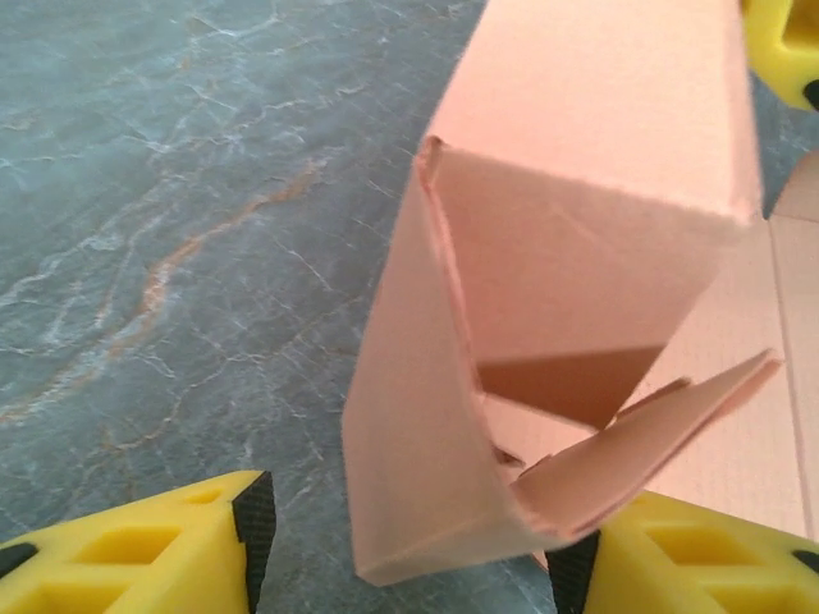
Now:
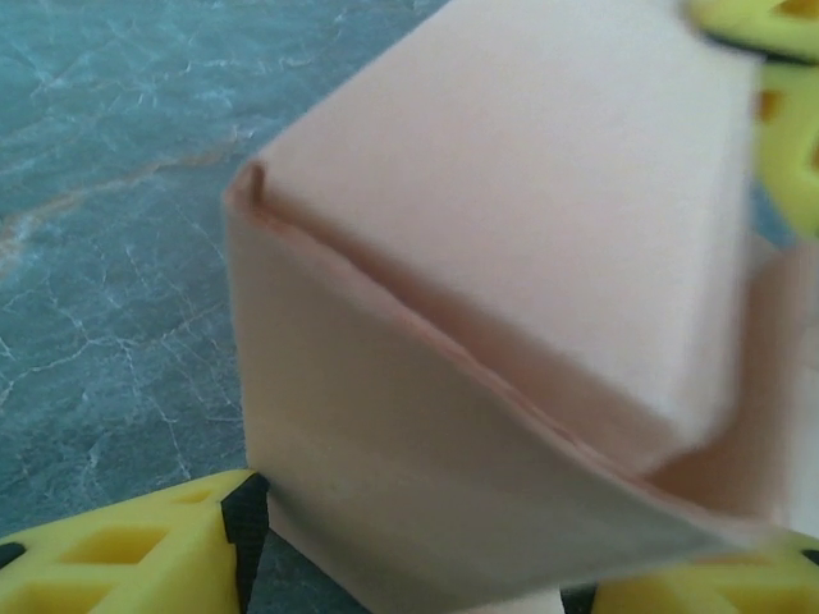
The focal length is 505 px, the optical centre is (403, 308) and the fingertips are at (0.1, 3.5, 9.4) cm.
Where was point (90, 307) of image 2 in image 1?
[223, 331]
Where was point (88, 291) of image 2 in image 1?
[220, 318]
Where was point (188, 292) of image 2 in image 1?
[296, 309]
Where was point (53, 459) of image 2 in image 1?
[219, 453]
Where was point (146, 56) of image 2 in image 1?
[228, 111]
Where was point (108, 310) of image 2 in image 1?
[237, 332]
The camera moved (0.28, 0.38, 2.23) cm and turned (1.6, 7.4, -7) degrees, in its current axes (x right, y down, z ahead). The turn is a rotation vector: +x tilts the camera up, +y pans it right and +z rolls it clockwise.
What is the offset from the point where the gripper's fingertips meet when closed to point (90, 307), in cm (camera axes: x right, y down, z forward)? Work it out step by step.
Same point in image 1: (223, 331)
Lens distortion: small
Corrected for the turn = (223, 331) rotated by (-1.6, -7.4, 7) degrees = (143, 319)
Shift in x = 143 - 90 = 53 px
Pixels from centre = 143 - 403 = -260 px
Depth = (focal length × move right - pixels from centre × move ahead) / shift = (505 × 0.28 - (-260) × 2.23) / 53 = (141.4 - (-579.8)) / 53 = 721.2 / 53 = 13.6 cm
Right of the camera = (x - centre x) × depth / focal length = (90 - 403) × 13.6 / 505 = -8.4 cm
Down from the camera = (y - centre y) × depth / focal length = (307 - 308) × 13.6 / 505 = 0.0 cm
Offset = (right, down, depth) - fingertips = (-8.4, 0.0, 13.6) - (0.1, 3.5, 9.4) = (-8.5, -3.5, 4.2) cm
Between the fingers? no
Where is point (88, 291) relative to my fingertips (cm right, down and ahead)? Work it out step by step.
Same point in image 1: (220, 318)
Lens distortion: small
Corrected for the turn = (220, 318) rotated by (-1.6, -7.4, 7) degrees = (141, 305)
Shift in x = 141 - 88 = 53 px
Pixels from centre = 141 - 403 = -262 px
Depth = (focal length × move right - pixels from centre × move ahead) / shift = (505 × 0.28 - (-262) × 2.23) / 53 = (141.4 - (-584.26)) / 53 = 725.66 / 53 = 13.7 cm
Right of the camera = (x - centre x) × depth / focal length = (88 - 403) × 13.7 / 505 = -8.5 cm
Down from the camera = (y - centre y) × depth / focal length = (291 - 308) × 13.7 / 505 = -0.5 cm
Offset = (right, down, depth) - fingertips = (-8.5, -0.5, 13.7) - (0.1, 3.5, 9.4) = (-8.6, -4.0, 4.3) cm
Between the fingers? no
